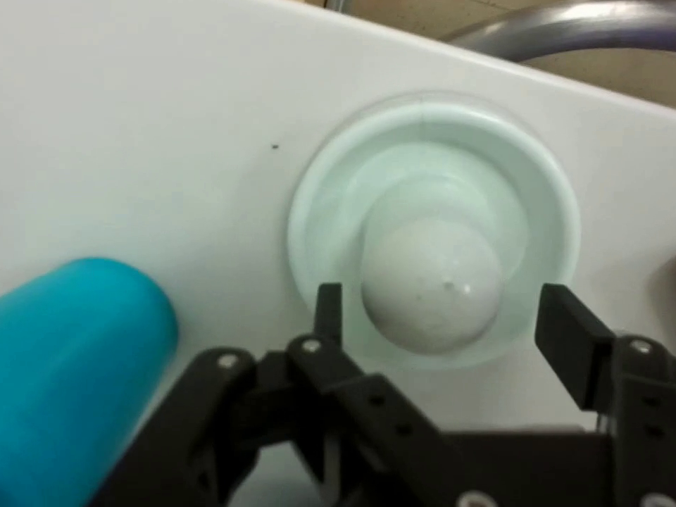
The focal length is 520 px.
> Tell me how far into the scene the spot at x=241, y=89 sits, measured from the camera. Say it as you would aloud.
Nineteen centimetres.
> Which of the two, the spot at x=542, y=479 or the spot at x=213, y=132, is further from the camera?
The spot at x=213, y=132.
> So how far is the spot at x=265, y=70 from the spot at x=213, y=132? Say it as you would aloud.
Three centimetres.
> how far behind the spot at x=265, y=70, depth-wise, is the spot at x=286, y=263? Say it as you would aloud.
Three centimetres.
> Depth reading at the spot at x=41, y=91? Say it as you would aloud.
Twenty centimetres.
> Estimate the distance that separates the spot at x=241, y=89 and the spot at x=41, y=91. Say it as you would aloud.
Eight centimetres.
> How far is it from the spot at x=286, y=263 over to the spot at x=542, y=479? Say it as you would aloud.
Fifteen centimetres.
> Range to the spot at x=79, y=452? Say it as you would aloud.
Fifteen centimetres.
